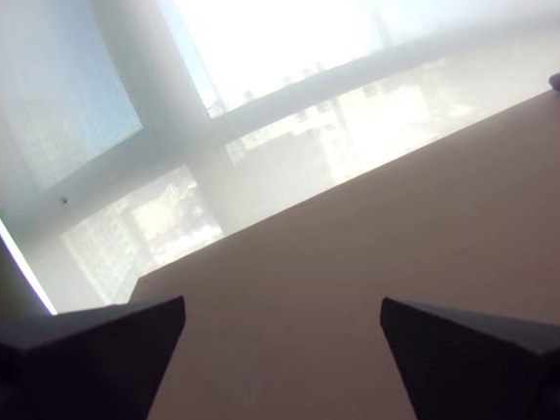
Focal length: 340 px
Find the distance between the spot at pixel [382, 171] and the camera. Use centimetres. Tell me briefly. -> Relative to the camera, the spot at pixel [382, 171] sits at a depth of 47.9 cm.
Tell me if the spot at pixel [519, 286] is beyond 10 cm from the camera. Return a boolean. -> true
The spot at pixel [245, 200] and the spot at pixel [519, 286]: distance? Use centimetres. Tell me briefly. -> Between the spot at pixel [245, 200] and the spot at pixel [519, 286], the distance is 57.9 cm.
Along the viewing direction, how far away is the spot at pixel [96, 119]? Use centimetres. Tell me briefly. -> Seen from the camera, the spot at pixel [96, 119] lies at a depth of 61.4 cm.
